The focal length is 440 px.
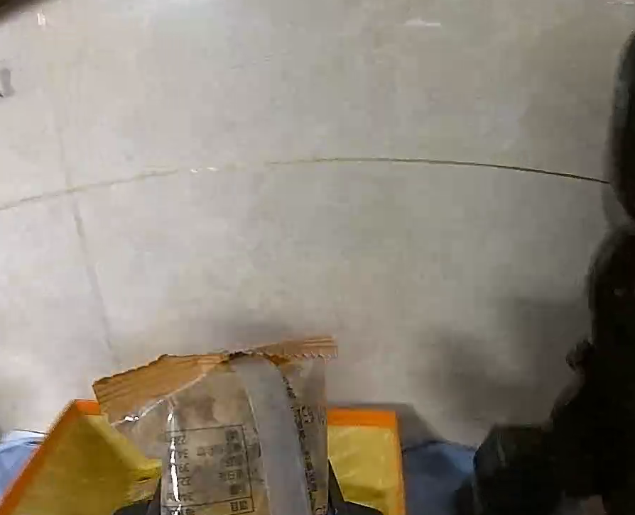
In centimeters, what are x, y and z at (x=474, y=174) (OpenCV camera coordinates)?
(13.4, -7.6, 35.5)

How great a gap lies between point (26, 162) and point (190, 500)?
1.395 ft

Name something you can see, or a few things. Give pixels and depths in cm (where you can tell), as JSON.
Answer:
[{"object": "orange box", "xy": [63, 488], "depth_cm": 33.6}, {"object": "brown-edged clear biscuit packet", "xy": [241, 509]}]

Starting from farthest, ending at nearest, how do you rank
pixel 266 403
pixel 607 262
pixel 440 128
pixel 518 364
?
pixel 518 364, pixel 440 128, pixel 607 262, pixel 266 403

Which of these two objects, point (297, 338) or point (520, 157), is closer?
point (520, 157)

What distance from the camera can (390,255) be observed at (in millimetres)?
385

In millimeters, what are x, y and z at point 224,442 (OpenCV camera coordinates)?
(-19, 39, 84)

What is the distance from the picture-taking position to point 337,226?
1.249ft

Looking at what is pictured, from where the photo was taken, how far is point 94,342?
17.24 inches

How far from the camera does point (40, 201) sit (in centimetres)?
38.5

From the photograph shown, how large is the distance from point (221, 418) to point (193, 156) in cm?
31.7

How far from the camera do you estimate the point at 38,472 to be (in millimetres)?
317

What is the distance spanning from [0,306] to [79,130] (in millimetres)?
251

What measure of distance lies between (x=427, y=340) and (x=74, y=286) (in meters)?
0.369

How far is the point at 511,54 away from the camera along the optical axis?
0.315 meters

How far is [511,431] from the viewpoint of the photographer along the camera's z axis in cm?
35.3

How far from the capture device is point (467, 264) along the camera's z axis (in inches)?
15.05

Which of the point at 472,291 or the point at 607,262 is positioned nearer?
the point at 607,262
